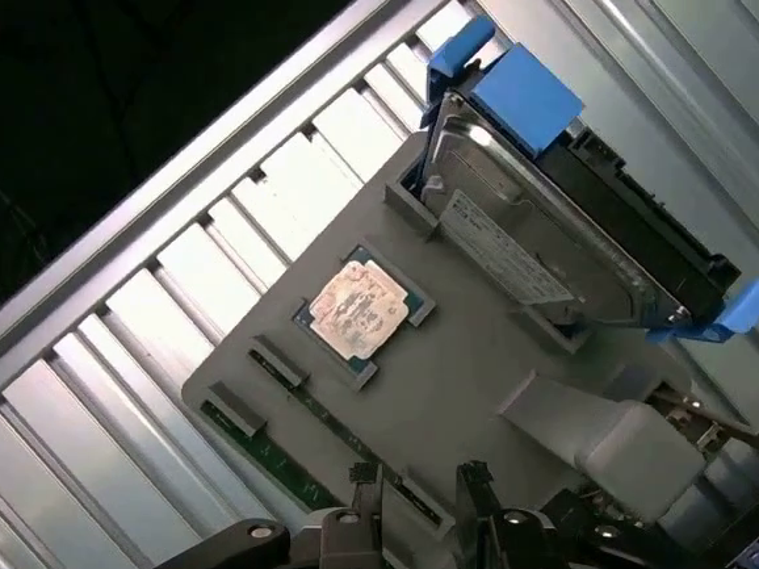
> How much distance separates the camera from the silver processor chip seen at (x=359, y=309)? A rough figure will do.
28 centimetres
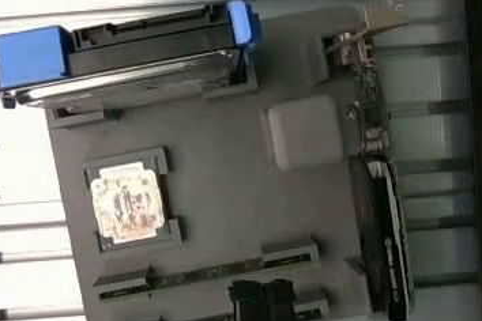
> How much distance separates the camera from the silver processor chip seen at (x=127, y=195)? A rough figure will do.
34 centimetres
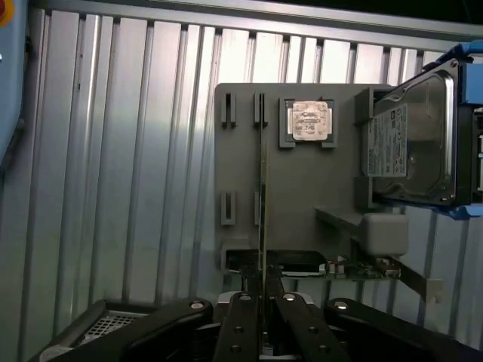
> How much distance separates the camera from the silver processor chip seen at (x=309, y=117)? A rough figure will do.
33 centimetres
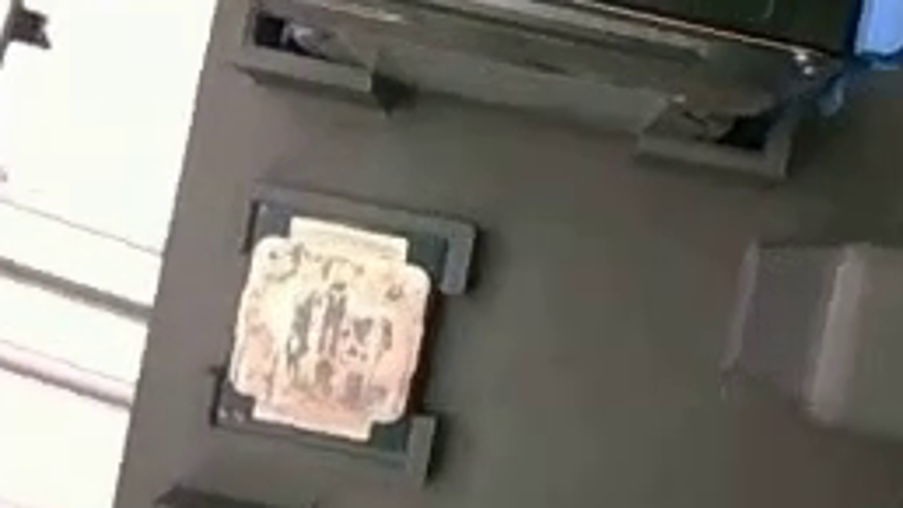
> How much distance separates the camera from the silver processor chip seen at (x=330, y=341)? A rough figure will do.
33 centimetres
